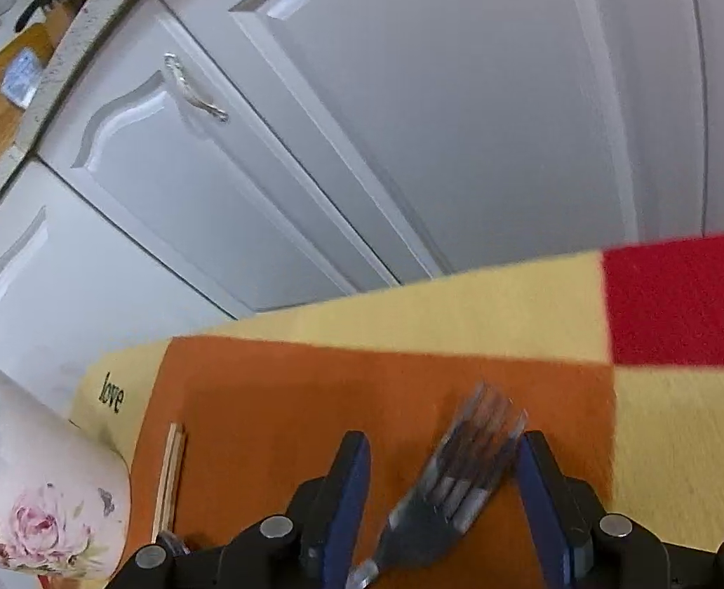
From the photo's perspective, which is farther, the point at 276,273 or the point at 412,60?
the point at 276,273

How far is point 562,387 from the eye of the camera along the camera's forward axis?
0.388 ft

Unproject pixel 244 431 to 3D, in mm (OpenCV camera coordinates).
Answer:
(-55, 61, 187)

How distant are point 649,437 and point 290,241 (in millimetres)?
608

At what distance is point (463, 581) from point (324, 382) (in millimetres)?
96

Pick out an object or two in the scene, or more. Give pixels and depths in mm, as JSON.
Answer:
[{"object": "metal fork", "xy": [452, 497], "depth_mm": 116}]

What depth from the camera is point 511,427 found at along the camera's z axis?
119mm

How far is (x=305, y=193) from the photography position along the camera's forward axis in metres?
0.553

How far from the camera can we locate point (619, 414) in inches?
4.08

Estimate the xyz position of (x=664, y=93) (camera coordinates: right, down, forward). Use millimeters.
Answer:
(260, -192, 290)

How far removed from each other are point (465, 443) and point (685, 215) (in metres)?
0.455

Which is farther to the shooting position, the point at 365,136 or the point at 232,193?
the point at 232,193

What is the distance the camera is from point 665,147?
33.5cm

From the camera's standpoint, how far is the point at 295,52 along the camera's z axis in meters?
0.374

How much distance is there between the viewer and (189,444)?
0.206 m

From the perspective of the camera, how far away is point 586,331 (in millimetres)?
123

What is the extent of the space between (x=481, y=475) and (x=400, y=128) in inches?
15.17

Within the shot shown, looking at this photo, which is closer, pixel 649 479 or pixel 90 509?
pixel 649 479
